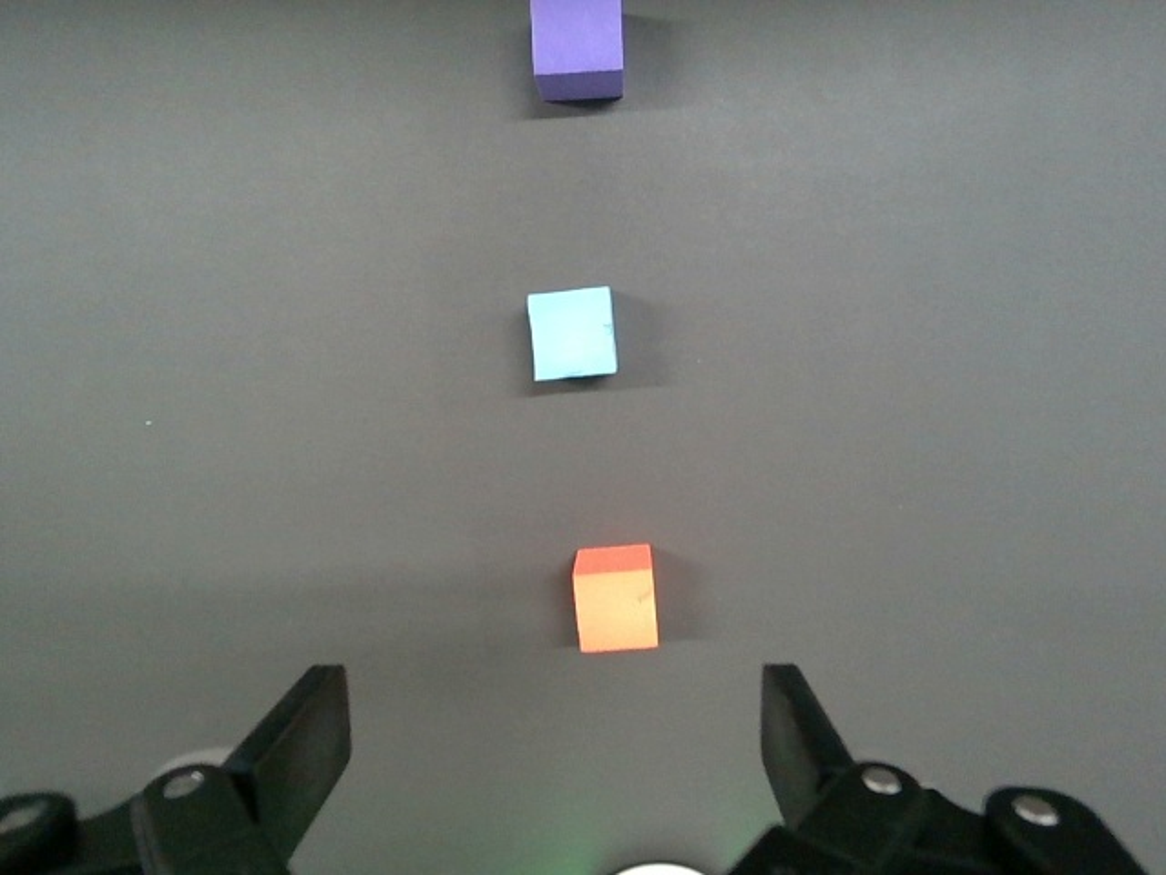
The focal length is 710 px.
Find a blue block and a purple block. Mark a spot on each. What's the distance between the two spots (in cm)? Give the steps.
Blue block: at (572, 327), depth ≈ 51.5 cm
Purple block: at (576, 35), depth ≈ 47.5 cm
Difference across the image ≈ 19.2 cm
Depth difference = 51.5 − 47.5 = 4.0 cm
Distance = √(difference across the image² + depth difference²) = √(19.2² + 4.0²) = 19.6 cm
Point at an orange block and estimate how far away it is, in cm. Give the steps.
Location: (613, 575)
Edges: (610, 548), (619, 650)
Size in the image = √((619 − 610)² + (650 − 548)²) = 102 px
Physical size ≈ 8.0 cm
Depth = focal length × physical size ÷ size in the image = 710 × 8.0 ÷ 102 = 55.7 cm
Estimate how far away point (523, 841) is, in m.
0.640
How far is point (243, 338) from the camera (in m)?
0.578
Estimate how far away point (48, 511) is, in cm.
61.2
